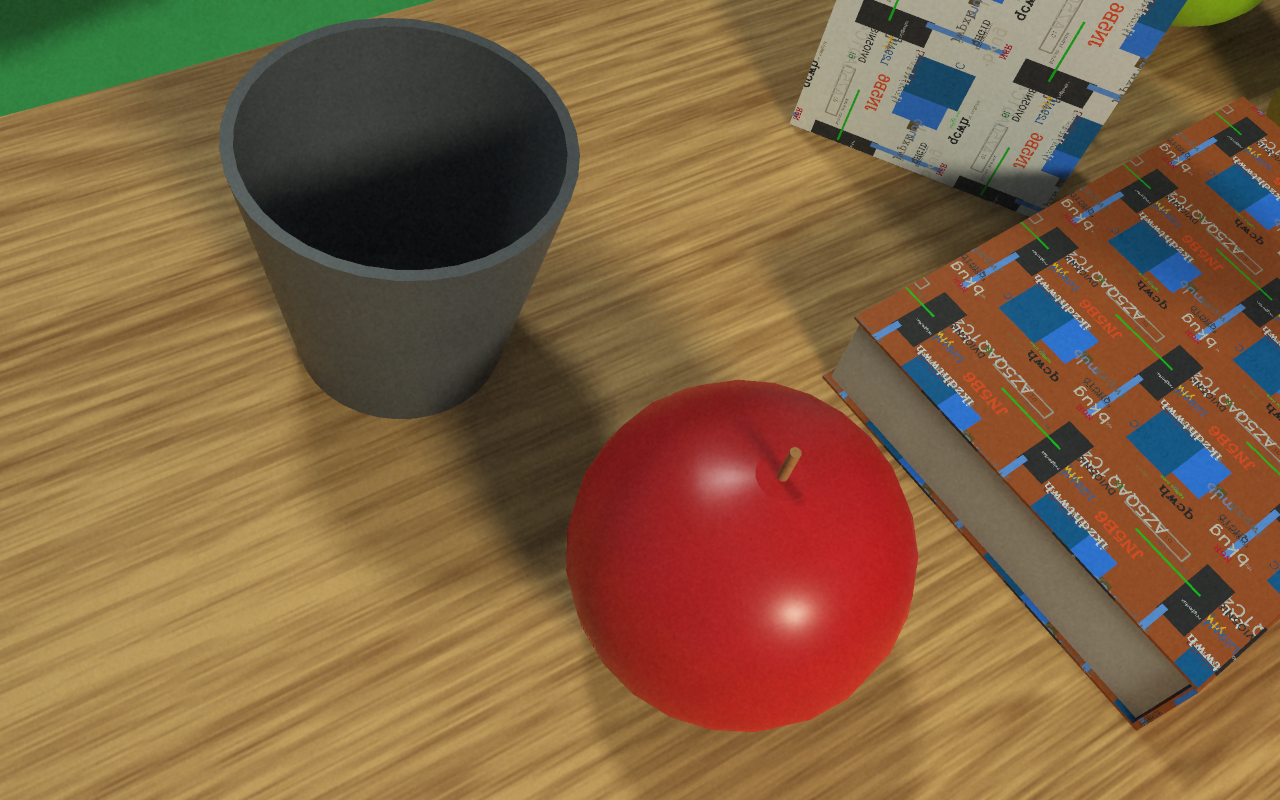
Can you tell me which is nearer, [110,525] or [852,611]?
[852,611]

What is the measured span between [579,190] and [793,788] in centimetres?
19.4

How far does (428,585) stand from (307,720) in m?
0.044

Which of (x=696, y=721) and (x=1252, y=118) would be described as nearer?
(x=696, y=721)

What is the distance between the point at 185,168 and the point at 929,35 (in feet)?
0.753

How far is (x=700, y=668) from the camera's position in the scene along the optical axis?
259 millimetres

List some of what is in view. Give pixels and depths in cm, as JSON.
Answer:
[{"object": "book", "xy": [1108, 408], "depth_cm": 34.4}]

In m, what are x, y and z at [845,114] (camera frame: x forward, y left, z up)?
(0.415, -0.069, 0.096)

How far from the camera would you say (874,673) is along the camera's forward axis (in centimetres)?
32.3

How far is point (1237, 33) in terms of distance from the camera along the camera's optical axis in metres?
0.500

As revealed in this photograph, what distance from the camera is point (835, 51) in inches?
15.63

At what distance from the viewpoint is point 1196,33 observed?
0.495 m

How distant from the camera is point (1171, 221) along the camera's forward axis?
0.388 meters

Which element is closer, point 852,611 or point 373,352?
point 852,611

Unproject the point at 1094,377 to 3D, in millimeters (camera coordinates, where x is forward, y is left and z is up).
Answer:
(349, -128, 6)

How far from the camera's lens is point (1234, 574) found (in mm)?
321

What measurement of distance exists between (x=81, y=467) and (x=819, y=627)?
19.1cm

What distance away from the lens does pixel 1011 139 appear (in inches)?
15.75
